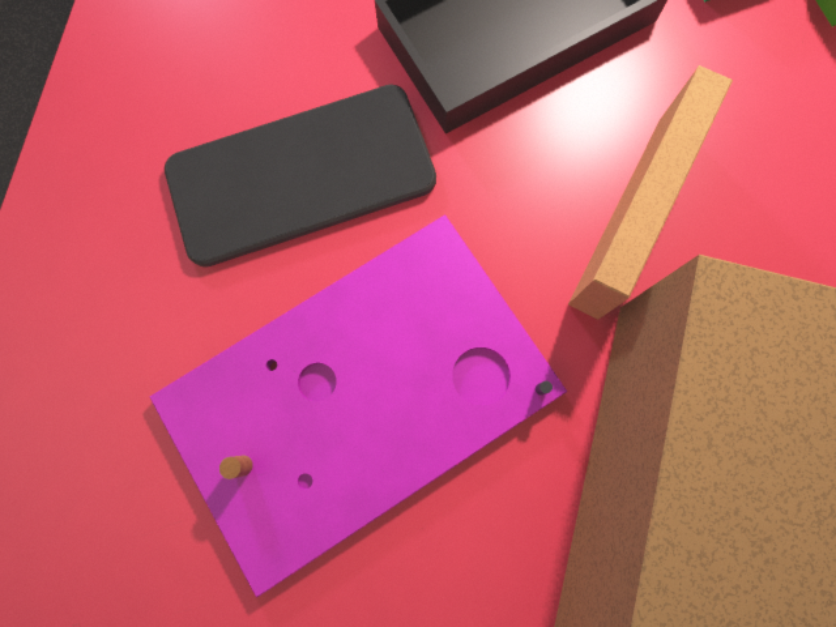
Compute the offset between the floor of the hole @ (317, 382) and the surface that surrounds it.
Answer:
About 5mm.
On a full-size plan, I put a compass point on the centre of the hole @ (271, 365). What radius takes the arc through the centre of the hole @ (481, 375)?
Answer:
About 107mm.
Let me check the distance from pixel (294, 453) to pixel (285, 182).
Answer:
About 145mm.
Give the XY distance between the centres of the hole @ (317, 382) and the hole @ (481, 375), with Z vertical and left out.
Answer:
About 83mm.
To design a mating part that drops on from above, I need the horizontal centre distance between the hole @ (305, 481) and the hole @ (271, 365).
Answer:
About 60mm.
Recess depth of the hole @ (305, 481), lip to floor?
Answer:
About 4mm.
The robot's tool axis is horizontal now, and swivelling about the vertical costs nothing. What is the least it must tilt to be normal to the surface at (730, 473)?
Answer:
About 90 degrees.
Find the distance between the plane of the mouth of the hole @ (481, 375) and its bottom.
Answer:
About 4mm.
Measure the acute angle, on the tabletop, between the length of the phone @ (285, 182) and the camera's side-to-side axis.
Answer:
About 19 degrees.
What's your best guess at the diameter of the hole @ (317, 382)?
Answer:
About 20mm.
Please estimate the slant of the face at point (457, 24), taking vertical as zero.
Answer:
About 90 degrees.
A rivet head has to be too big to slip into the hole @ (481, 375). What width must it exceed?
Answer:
About 29mm.
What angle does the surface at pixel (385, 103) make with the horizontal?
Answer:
About 0 degrees.
